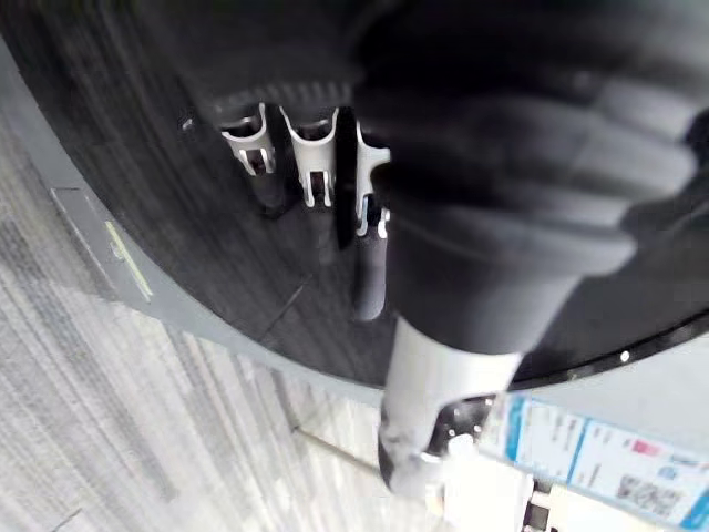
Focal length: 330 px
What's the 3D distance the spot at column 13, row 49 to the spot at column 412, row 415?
25.9 cm.
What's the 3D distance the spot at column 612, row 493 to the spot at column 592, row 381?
7.7 cm.
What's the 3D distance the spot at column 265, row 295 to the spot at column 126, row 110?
11.3 cm.
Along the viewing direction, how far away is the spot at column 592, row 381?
17.1 cm.
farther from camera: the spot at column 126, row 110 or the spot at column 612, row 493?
The spot at column 612, row 493.
